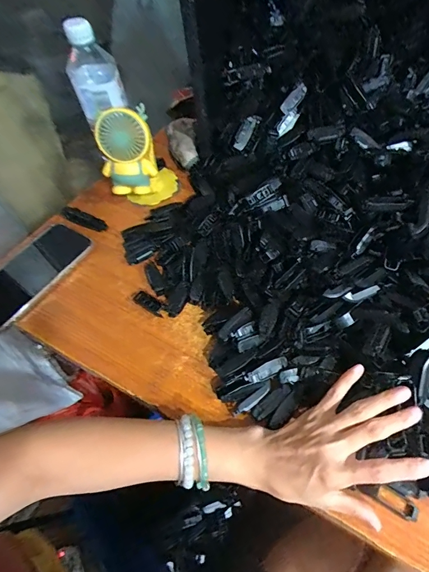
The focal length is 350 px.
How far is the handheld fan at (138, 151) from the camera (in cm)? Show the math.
Edges: (103, 111), (156, 205)
Actual span ~ 15.9 cm
Span in the image = sqrt((156 - 103)**2 + (205 - 111)**2) = 108 px
Depth = focal length * actual span / span in the image = 350 * 15.9 / 108 = 51.5 cm
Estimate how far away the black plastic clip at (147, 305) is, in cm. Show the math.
Edges: (132, 296), (162, 315)
Actual span ~ 4.5 cm
Span in the image = sqrt((162 - 132)**2 + (315 - 296)**2) = 36 px
Depth = focal length * actual span / span in the image = 350 * 4.5 / 36 = 43.8 cm
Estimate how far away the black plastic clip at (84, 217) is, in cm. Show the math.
Edges: (62, 209), (107, 229)
Actual span ~ 7.5 cm
Span in the image = sqrt((107 - 62)**2 + (229 - 209)**2) = 49 px
Depth = focal length * actual span / span in the image = 350 * 7.5 / 49 = 53.6 cm
